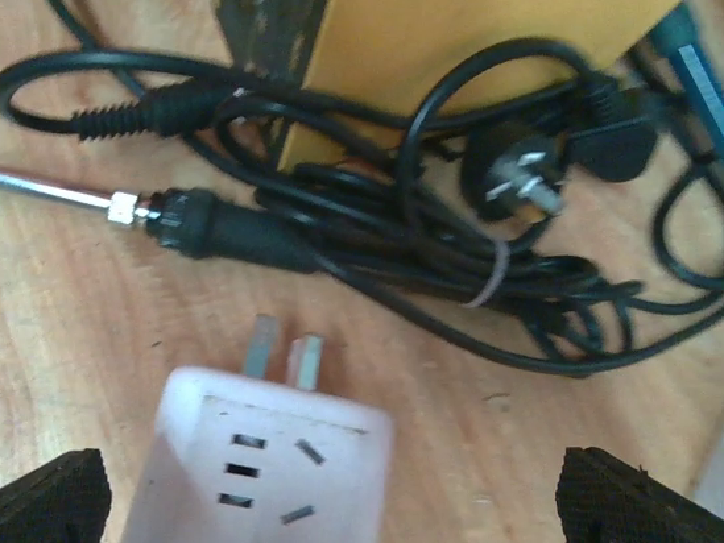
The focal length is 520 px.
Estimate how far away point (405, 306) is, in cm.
16.4
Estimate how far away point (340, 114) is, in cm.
15.1
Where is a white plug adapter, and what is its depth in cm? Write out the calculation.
Pixel: (255, 501)
Edges: (147, 456), (383, 491)
Span in pixels = √((383 − 147)² + (491 − 456)²) = 239 px
True span ≈ 5.4 cm
Depth = focal length × true span / span in pixels = 520 × 5.4 / 239 = 11.7 cm
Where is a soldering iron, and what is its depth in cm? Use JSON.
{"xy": [70, 190], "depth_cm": 16.2}
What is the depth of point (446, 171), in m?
0.211
